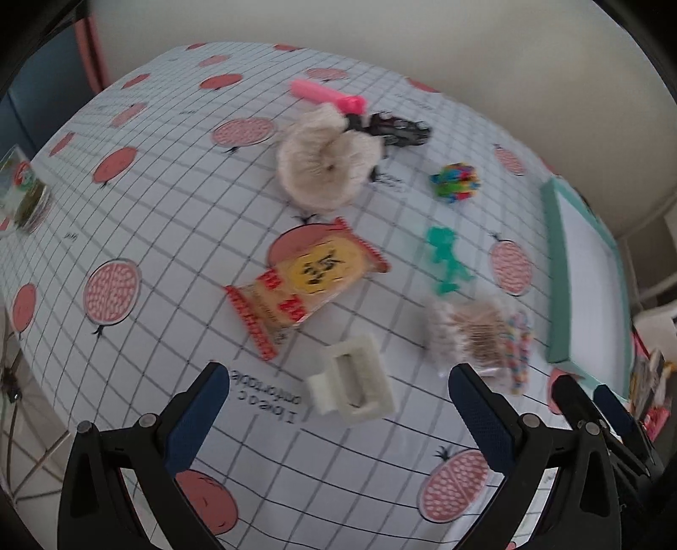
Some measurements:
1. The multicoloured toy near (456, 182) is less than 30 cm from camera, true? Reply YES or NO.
YES
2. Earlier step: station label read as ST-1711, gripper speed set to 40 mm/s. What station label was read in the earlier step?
ST-1711
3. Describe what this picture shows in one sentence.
A gripper's dark jaws reach over a table with a white grid cloth printed with red fruit, where a wrapped snack, a white plastic frame-like piece, a clear packet and several small colourful items are scattered.
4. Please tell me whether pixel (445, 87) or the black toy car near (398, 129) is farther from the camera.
pixel (445, 87)
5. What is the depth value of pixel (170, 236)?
16.5 cm
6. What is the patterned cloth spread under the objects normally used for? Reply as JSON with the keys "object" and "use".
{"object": "tablecloth", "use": "covering and protecting a table"}
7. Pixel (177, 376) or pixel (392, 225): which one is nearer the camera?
pixel (177, 376)
